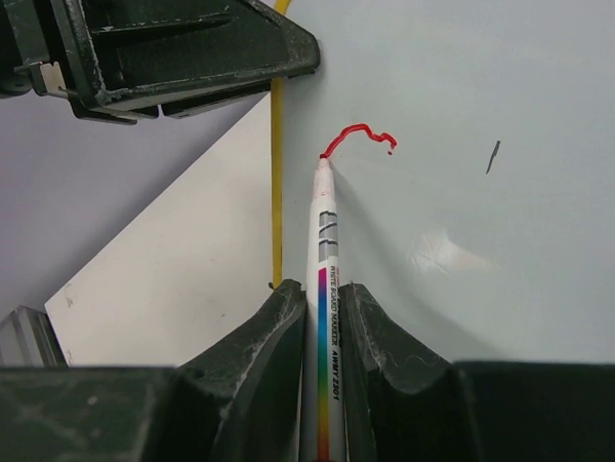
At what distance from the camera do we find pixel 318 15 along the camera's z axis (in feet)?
0.563

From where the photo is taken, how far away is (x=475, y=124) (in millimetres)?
141

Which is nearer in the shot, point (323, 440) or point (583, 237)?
point (323, 440)

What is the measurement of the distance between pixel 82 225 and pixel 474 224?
1.561 feet

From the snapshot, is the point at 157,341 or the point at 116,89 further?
the point at 157,341

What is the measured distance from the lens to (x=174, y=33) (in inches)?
6.55

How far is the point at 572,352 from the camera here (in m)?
0.138

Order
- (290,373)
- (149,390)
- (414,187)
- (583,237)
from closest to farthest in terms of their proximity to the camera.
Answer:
(149,390)
(290,373)
(583,237)
(414,187)

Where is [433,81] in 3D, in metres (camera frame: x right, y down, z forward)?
(0.042, -0.050, 0.146)

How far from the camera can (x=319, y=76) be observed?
17.8 cm

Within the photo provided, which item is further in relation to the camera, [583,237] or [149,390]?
[583,237]

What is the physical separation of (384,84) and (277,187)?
0.076m

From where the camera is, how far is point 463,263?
0.157 metres

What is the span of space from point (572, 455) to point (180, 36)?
0.580 ft

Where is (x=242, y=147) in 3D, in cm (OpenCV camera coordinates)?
(-7.2, -9.4, 50.5)

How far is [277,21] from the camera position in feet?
0.553

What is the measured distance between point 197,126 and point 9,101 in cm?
18.3

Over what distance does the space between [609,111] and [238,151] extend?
424 mm

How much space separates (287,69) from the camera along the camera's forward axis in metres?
0.173

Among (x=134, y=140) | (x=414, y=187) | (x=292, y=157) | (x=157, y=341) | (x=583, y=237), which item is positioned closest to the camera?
(x=583, y=237)

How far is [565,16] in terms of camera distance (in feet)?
0.379

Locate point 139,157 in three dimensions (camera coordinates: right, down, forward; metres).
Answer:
(-0.188, -0.082, 0.512)

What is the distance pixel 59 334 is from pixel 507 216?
473 millimetres
